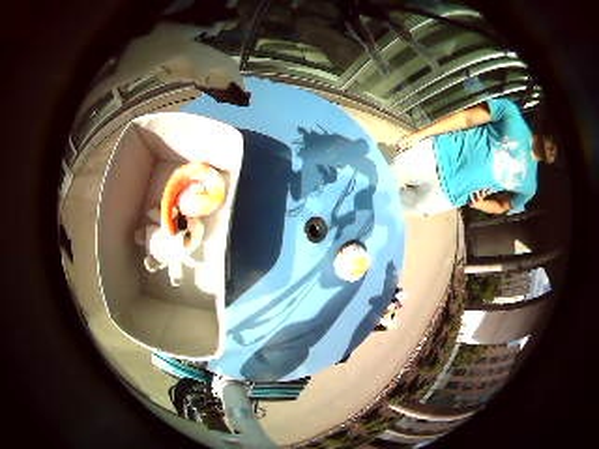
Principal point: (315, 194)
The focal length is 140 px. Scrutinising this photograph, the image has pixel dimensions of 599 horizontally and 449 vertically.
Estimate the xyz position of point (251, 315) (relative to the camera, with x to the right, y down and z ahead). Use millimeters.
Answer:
(-147, 261, 270)

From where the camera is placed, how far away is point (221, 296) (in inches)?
5.25

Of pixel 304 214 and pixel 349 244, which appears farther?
pixel 349 244

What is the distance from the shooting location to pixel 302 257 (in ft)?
1.171

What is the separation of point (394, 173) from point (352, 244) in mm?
519

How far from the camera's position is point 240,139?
173mm

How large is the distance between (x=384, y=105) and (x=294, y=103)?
8.223ft

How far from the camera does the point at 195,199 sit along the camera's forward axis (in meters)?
0.200

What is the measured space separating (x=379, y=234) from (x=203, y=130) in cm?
59.7

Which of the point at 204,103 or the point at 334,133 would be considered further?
the point at 334,133

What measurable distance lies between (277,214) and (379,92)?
8.950ft

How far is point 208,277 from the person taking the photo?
0.235 metres

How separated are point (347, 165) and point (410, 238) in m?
2.232

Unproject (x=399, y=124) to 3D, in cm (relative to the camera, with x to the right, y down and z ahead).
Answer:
(193.6, -183.8, 251.2)

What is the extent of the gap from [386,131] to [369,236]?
2504 mm

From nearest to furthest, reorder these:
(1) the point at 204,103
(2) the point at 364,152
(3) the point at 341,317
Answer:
(1) the point at 204,103 < (3) the point at 341,317 < (2) the point at 364,152

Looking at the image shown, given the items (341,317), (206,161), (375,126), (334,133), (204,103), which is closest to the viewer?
(206,161)

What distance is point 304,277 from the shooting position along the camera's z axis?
351 mm

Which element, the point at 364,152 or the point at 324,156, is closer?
the point at 324,156

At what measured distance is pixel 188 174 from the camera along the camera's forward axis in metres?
0.201

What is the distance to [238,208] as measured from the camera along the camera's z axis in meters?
0.301

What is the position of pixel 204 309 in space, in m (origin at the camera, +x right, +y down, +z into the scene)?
(-0.233, 0.222, 0.209)

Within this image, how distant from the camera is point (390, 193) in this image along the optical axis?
595 millimetres
